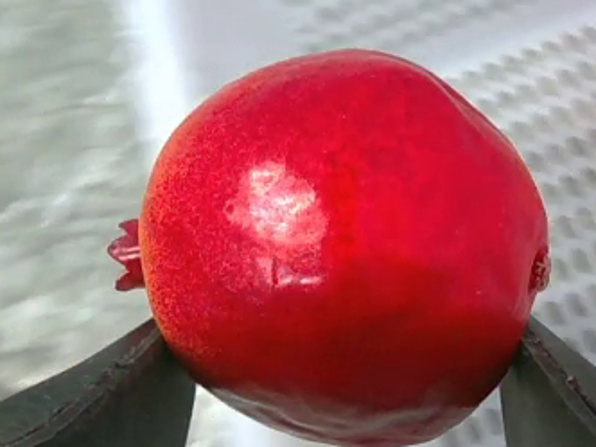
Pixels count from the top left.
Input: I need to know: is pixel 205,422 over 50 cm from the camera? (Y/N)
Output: N
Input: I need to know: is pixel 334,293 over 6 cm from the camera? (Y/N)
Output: Y
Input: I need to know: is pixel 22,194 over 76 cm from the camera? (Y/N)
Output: N
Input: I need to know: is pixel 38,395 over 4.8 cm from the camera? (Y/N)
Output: Y
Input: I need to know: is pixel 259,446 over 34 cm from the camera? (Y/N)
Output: N
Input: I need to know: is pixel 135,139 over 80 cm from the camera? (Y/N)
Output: N
